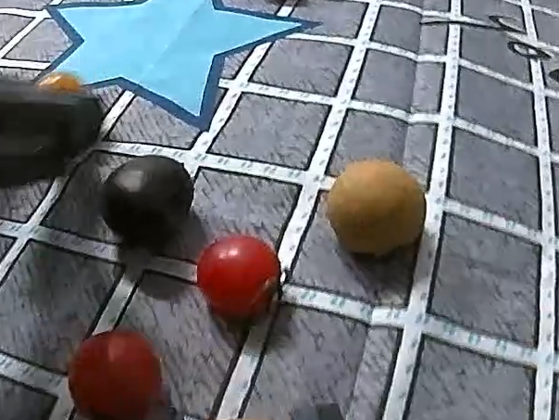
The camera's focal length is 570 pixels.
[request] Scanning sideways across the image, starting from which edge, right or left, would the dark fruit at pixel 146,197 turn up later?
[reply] right
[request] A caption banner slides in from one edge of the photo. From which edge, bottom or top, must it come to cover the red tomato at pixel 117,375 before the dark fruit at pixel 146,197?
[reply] bottom
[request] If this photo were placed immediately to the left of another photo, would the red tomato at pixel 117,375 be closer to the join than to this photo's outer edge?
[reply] no
